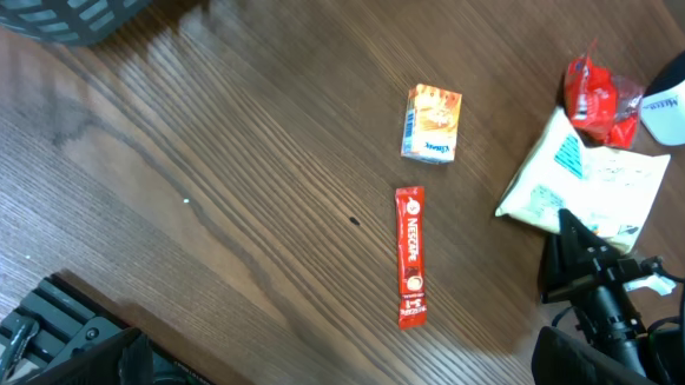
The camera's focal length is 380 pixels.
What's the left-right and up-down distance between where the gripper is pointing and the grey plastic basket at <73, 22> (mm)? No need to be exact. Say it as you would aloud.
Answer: one hundred ninety-one millimetres to the left, then seventy-five millimetres up
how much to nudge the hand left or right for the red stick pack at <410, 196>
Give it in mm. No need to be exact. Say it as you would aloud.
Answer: seventy-four millimetres to the right
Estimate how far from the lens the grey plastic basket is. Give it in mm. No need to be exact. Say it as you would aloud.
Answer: two hundred sixty-nine millimetres
